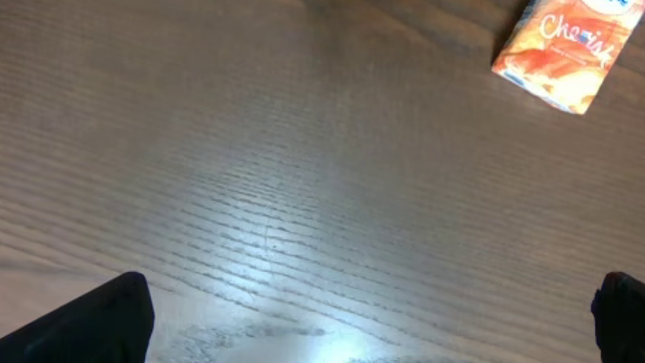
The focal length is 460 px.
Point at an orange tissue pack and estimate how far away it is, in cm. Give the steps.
Position in the image: (585, 9)
Opposite edges: (529, 7), (616, 58)
Span in the image = √((616 − 529)² + (58 − 7)²) = 101 px
Real span ≈ 5.3 cm
Distance from the camera = focal length × real span / span in the image = 460 × 5.3 / 101 = 24.1 cm
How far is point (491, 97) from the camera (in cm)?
27.3
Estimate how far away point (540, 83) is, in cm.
24.8
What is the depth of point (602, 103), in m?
0.279
